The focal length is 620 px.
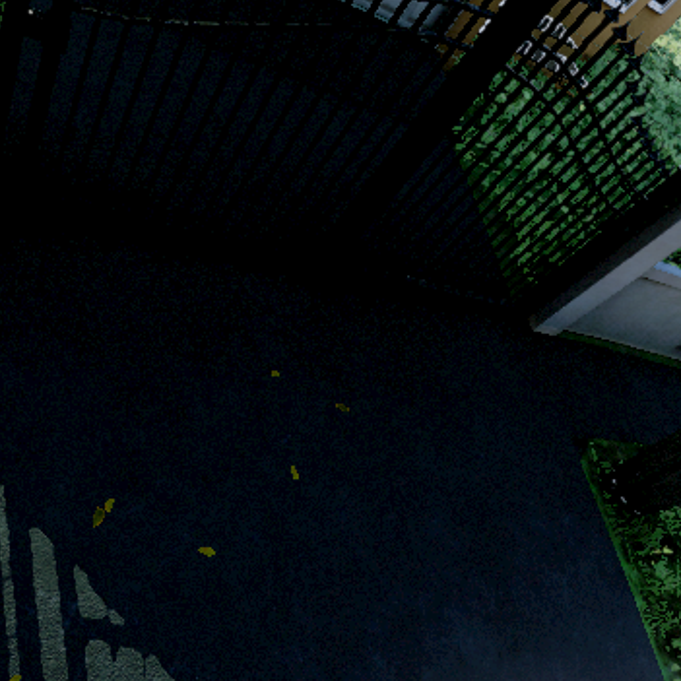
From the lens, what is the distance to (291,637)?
11.7ft

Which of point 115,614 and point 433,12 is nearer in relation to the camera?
point 115,614

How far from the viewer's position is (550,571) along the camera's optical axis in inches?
200

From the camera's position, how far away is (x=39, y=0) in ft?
17.7

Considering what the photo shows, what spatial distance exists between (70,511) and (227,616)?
3.51 ft

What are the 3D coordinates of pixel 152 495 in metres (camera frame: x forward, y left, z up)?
(3.55, 1.13, -0.93)

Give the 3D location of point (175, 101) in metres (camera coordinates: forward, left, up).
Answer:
(5.68, 1.55, 2.17)

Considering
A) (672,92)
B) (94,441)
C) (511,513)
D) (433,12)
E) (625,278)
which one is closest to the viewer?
(94,441)

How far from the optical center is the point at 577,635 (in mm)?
4892

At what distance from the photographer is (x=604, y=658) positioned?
16.2 feet

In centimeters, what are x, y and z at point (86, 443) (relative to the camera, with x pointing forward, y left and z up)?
(349, 151, -61)

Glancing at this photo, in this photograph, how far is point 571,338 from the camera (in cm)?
741

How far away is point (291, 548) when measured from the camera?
3.89 metres

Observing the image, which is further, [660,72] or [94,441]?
[660,72]

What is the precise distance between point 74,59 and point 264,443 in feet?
12.2

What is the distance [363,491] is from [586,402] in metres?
3.35

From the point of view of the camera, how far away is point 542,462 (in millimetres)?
5789

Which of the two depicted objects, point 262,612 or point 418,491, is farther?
point 418,491

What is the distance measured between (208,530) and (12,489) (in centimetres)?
114

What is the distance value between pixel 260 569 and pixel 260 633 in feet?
1.19

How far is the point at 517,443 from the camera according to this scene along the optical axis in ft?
18.8

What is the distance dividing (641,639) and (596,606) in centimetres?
51

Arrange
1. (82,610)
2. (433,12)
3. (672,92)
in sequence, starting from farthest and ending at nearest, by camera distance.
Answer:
1. (672,92)
2. (433,12)
3. (82,610)
